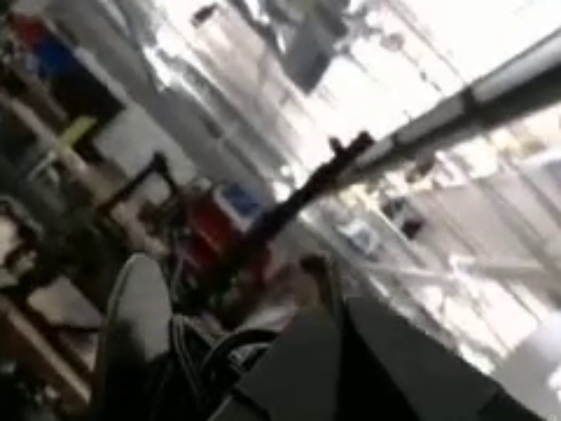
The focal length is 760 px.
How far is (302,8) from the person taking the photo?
5389mm

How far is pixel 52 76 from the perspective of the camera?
5188 millimetres

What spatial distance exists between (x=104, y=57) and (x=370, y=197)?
2.17 meters

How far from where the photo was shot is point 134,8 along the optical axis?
209.61 inches

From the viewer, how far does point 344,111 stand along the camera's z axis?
5355 millimetres

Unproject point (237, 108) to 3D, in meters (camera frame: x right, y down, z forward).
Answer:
(-0.309, -0.723, 5.374)

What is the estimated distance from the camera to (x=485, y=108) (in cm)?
295.4

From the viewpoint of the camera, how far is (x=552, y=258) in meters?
5.29

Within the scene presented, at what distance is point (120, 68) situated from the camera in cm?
536.9

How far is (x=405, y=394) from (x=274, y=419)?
14 mm

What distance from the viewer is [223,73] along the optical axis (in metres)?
5.36

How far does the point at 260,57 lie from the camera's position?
5350 millimetres

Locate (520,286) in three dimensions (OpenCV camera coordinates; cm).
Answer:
(172.0, 54.5, 549.0)

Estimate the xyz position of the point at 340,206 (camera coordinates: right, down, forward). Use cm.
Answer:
(43.5, -2.8, 559.1)

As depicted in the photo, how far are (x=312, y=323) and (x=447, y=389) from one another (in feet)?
0.07
